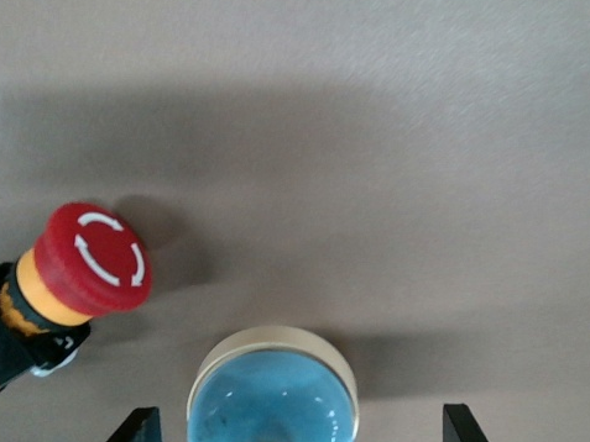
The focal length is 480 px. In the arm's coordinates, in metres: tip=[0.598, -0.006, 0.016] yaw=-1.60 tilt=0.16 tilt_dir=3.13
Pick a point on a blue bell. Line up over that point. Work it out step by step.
Blue bell: pixel (272, 417)
Where the gripper would land: (301, 414)
Offset right in the image ≈ -0.008 m
Offset up in the image ≈ 0.007 m
Image right, in the arm's axes = (cos(yaw), sin(yaw)) = (cos(-1.60), sin(-1.60)) = (-0.029, -1.000)
Image up, in the arm's axes = (-sin(yaw), cos(yaw)) = (1.000, -0.029)
Move = offset right × image right + offset up × image up = -0.008 × (-0.029, -1.000) + 0.007 × (1.000, -0.029) = (0.007, 0.008) m
Goal = tip + move = (0.598, -0.006) + (0.007, 0.008) = (0.605, 0.002) m
Length of the move = √(0.007² + 0.008²) = 0.011 m
Lined up already (within 0.02 m)? 0.011 < 0.02, so yes
